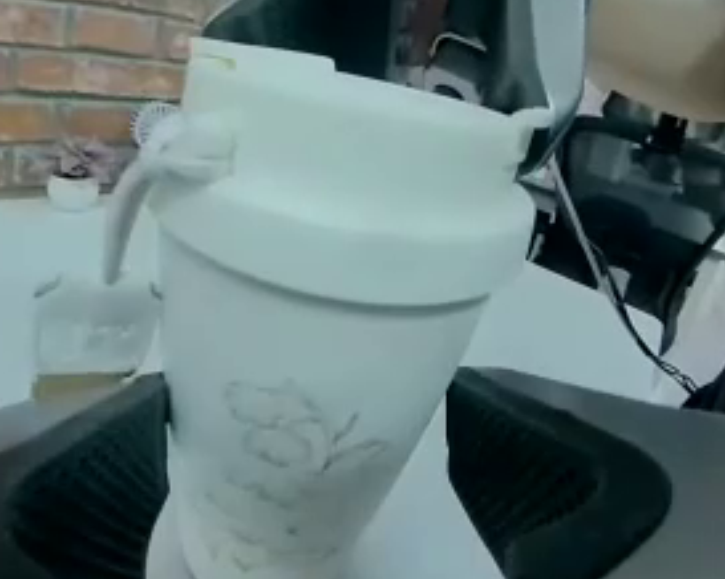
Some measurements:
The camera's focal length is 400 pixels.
Input: Farther one, the white bottle seen at (296,420) or pixel (17,328)?
Output: pixel (17,328)
Input: pixel (375,9) or pixel (49,184) nearer to camera
Output: pixel (375,9)
Input: How distant is pixel (91,33) from the white bottle seen at (296,420) in inches? Leave out the unit.
Output: 20.3
Input: So how far is pixel (399,529) from pixel (577,73) in inches? Leave out the unit.
Output: 8.4
Input: Estimate depth: pixel (91,33). [inches] Leave out the unit.
Output: 13.4
Input: What is the range offset of pixel (399,529) behind pixel (577,73) in inches? Leave out the unit.
Output: 4.7
